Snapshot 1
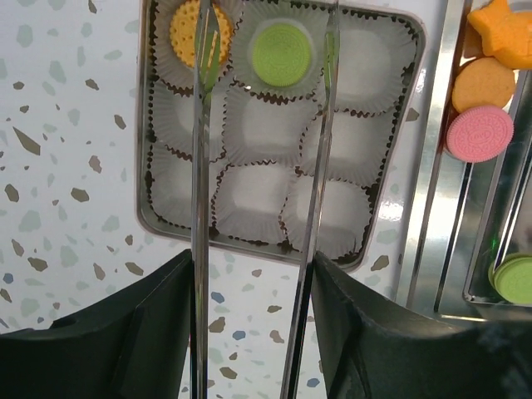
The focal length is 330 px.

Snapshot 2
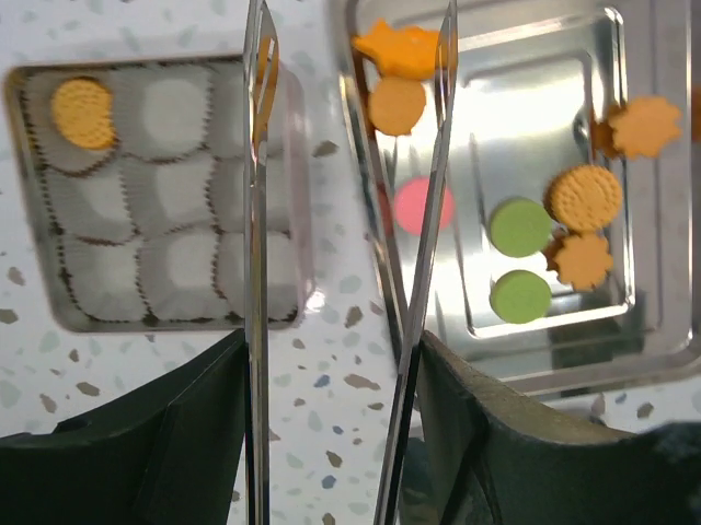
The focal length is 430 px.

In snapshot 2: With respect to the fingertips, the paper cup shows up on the left side of the frame.
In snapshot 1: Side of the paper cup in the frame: right.
